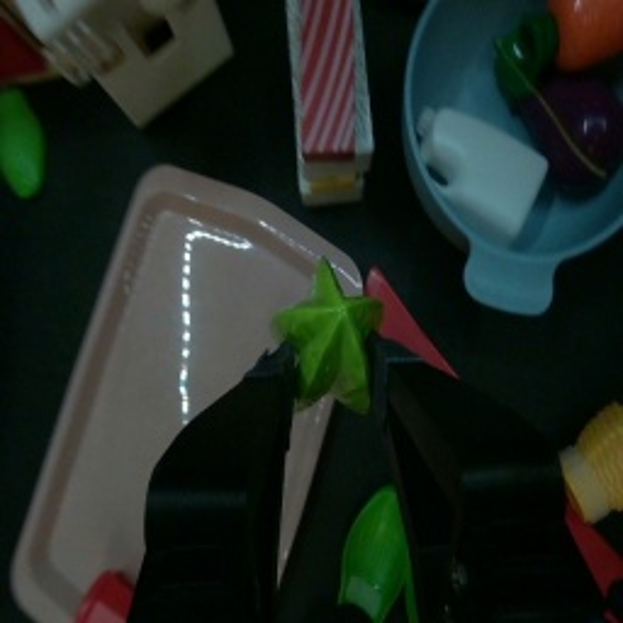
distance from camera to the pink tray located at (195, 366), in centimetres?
around 25.3 centimetres
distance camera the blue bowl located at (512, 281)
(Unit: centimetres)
around 18.0 centimetres
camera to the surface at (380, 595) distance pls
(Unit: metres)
around 0.209 metres
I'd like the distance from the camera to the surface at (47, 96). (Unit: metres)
around 0.279 metres
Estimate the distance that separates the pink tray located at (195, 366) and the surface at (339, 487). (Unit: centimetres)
around 11.0 centimetres
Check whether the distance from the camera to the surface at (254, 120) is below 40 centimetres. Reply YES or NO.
YES
